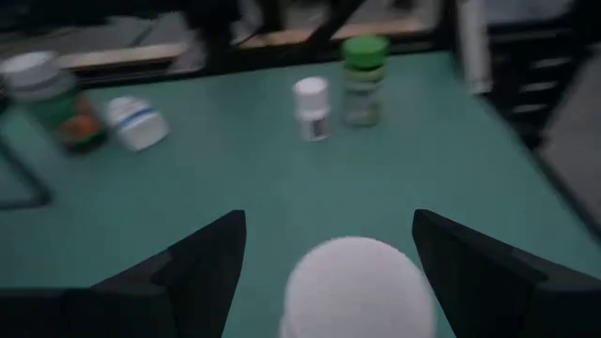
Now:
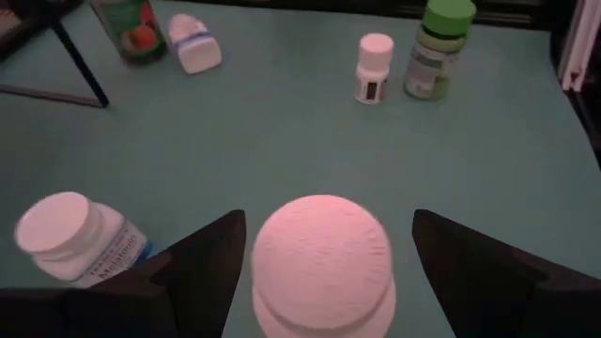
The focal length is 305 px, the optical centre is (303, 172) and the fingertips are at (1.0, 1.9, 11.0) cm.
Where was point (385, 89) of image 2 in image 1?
[330, 124]
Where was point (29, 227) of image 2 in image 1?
out of view
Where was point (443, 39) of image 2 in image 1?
[367, 71]
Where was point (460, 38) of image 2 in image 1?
[380, 67]
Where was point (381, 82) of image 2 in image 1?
[325, 118]
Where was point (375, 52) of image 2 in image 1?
[312, 94]
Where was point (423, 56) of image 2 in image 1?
[353, 90]
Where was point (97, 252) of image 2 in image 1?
out of view
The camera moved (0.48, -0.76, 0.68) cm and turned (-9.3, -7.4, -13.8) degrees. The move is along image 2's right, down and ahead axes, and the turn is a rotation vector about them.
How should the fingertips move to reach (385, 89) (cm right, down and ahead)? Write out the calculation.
Same point in image 1: (330, 124)
Lens distortion: small
Corrected for the turn = (330, 124) rotated by (9.3, 7.4, 13.8) degrees = (390, 84)
Disparity in x = 390 - 385 = 5 px, too small to triangulate
Depth by eye ≈ 33.4 cm
Right of the camera = (x - centre x) · depth / focal length = (385 - 303) · 33.4 / 305 = 9.0 cm
Down from the camera = (y - centre y) · depth / focal length = (89 - 172) · 33.4 / 305 = -9.1 cm
Offset = (right, down, depth) - fingertips = (9.0, -9.1, 33.4) - (1.0, 1.9, 11.0) = (8.0, -11.0, 22.4) cm
Between the fingers? no
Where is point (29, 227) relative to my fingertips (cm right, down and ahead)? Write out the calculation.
Same point in image 1: out of view, so can't triangulate
Depth by eye ≈ 17.0 cm
Right of the camera ≈ -15.5 cm
Down from the camera ≈ 3.1 cm
Offset = (right, down, depth) - fingertips = (-15.5, 3.1, 17.0) - (1.0, 1.9, 11.0) = (-16.5, 1.2, 6.0) cm
Between the fingers? no
